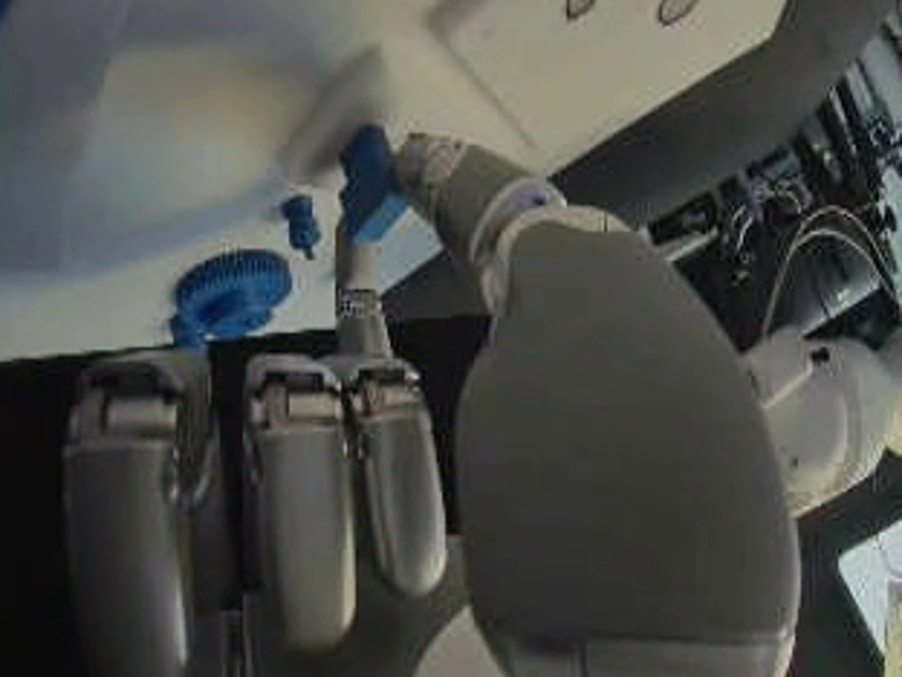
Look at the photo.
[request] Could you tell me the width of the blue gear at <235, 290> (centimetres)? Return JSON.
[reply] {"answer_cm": 3.7}
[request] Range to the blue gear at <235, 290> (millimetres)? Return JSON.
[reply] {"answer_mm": 179}
